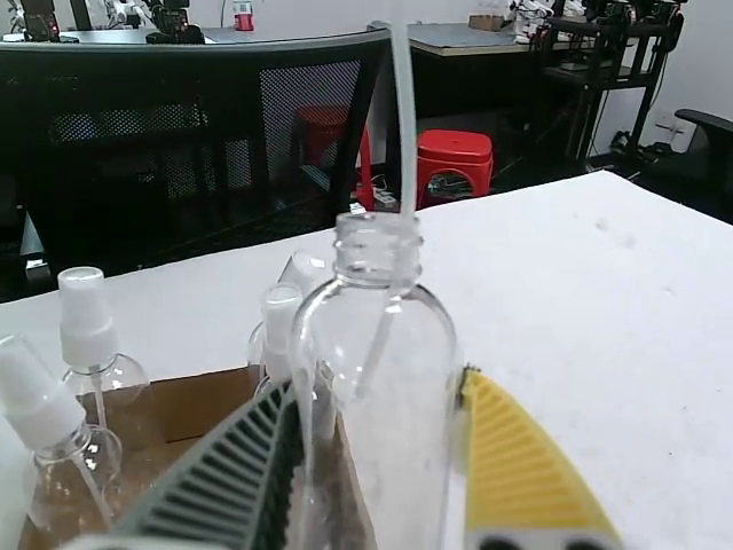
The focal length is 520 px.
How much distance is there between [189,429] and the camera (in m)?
0.34

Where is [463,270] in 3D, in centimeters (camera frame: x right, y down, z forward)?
(10.5, -0.1, 51.5)

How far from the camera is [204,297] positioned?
478 millimetres

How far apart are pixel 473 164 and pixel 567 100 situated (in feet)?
2.25

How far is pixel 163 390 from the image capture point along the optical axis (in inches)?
12.98

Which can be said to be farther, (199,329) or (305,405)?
(199,329)

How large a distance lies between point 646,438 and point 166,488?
0.36 m

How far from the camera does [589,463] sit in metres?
0.33

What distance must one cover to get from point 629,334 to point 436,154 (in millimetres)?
1481

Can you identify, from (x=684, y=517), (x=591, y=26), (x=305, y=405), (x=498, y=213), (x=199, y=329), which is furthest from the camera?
(x=591, y=26)

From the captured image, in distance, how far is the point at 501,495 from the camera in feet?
0.30

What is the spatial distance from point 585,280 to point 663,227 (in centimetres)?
17.4

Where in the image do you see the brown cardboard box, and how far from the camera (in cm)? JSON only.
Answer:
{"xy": [184, 401], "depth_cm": 33.4}

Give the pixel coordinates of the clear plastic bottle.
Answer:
[372,269]

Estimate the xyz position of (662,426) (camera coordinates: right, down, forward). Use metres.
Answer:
(0.212, 0.108, 0.361)

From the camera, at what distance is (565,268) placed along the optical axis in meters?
0.53

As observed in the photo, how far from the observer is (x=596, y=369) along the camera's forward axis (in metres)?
0.41

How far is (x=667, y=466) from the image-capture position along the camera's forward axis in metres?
0.34
